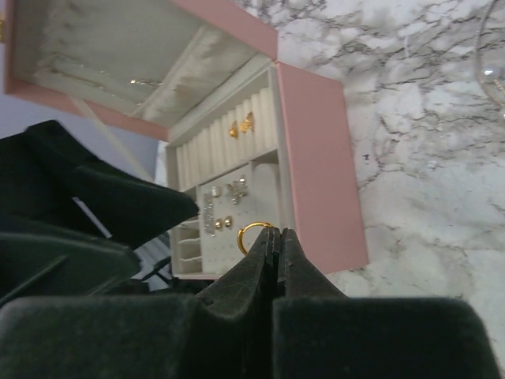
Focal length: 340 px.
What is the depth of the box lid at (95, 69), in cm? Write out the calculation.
Physical size ≈ 20.8 cm
Endpoints: (5, 69), (236, 69)
Size in the image = 236 − 5 = 231 px
Depth = focal length × physical size ÷ size in the image = 340 × 20.8 ÷ 231 = 30.6 cm
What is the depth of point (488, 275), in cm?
22.7
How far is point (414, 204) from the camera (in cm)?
26.8
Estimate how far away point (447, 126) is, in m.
0.25
